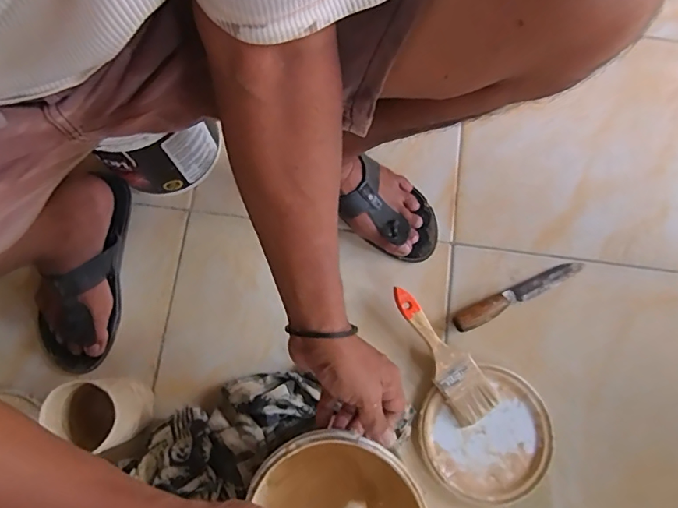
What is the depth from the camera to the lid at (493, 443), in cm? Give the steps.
Edges: (485, 363), (485, 506)
True size parallel to the image plane ≈ 19.4 cm
Apparent size = 506 - 363 = 143 px
Focal length ≈ 470 px
Distance = focal length · true size / apparent size = 470 · 19.4 / 143 = 63.8 cm
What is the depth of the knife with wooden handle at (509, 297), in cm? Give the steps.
Edges: (454, 325), (580, 262)
True size parallel to the image plane ≈ 20.6 cm
Apparent size = √((580 - 454)² + (325 - 262)²) = 141 px
Distance = focal length · true size / apparent size = 470 · 20.6 / 141 = 68.7 cm
